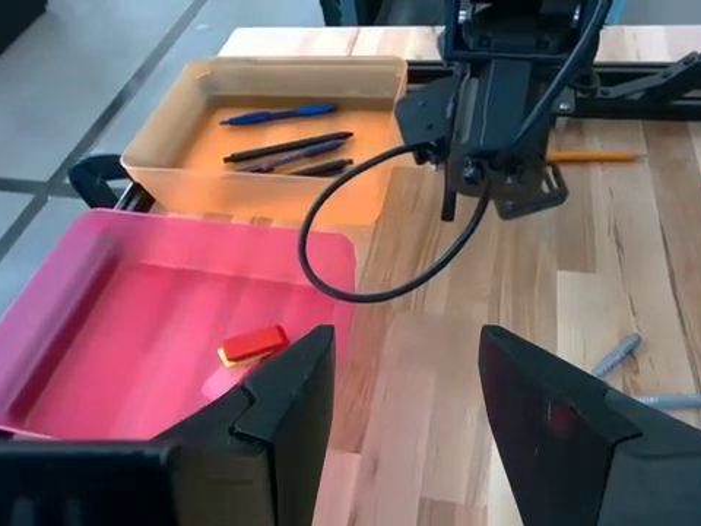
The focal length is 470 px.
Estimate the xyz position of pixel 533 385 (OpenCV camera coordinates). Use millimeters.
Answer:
(30, 20, 76)

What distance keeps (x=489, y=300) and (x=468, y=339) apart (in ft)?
0.133

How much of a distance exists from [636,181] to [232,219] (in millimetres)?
390

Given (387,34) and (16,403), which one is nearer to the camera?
(16,403)

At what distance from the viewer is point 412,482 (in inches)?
12.34

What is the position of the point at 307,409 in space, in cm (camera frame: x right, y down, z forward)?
(-0.7, 2.3, 7.4)

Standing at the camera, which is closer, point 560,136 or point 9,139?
point 560,136

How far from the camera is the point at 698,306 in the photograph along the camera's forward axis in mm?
349

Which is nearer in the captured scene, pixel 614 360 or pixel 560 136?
pixel 614 360

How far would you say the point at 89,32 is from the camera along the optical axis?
2821mm

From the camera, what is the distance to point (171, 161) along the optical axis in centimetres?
52.4

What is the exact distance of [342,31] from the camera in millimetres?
660

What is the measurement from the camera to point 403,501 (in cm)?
30.8

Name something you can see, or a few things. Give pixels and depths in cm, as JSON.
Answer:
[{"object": "red eraser", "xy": [253, 347], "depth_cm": 36.9}]

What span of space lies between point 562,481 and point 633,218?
0.409 metres

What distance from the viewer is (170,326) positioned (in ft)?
1.369

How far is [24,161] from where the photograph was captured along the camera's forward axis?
7.102 feet

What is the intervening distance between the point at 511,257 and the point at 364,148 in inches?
7.96
